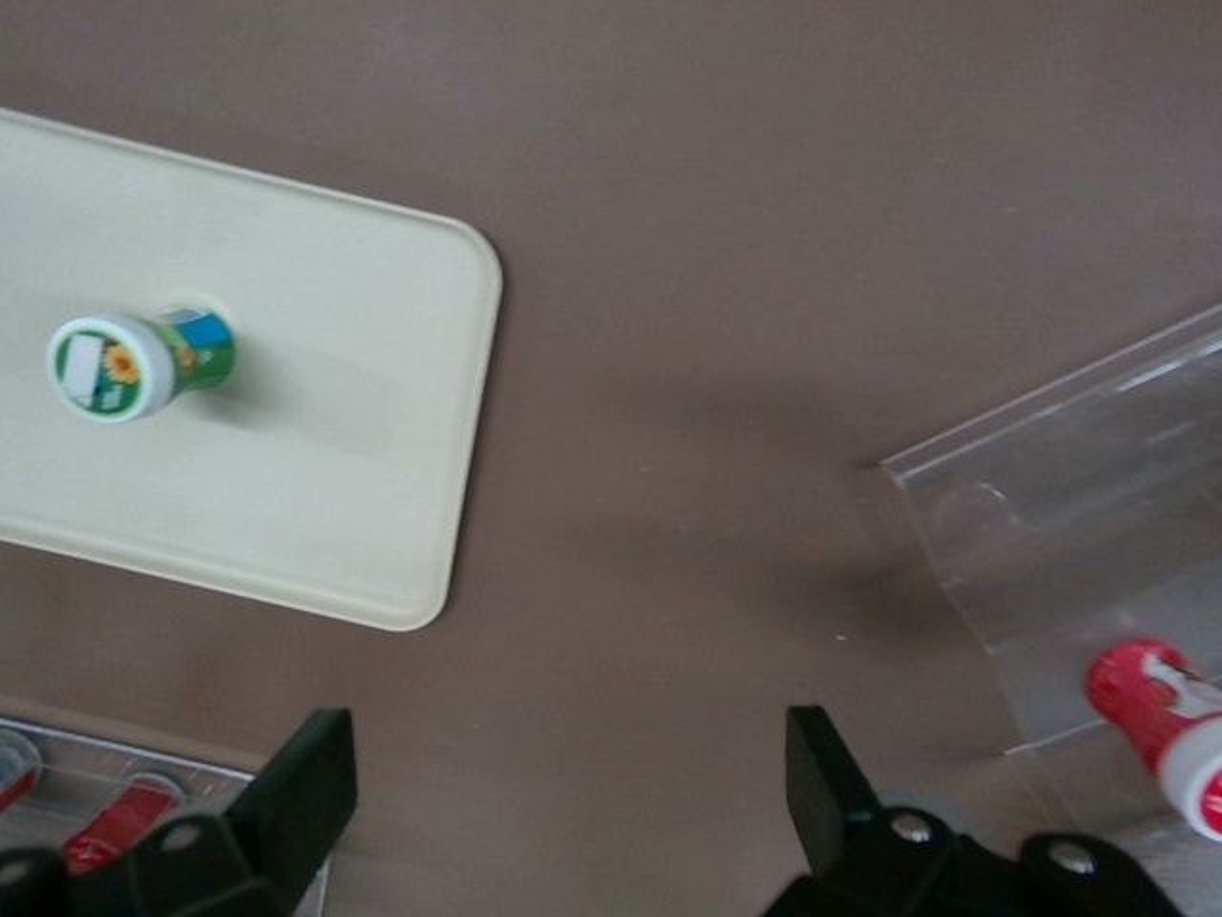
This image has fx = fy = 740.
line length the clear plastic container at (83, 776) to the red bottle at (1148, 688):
70.2 cm
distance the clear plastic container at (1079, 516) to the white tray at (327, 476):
47.1 cm
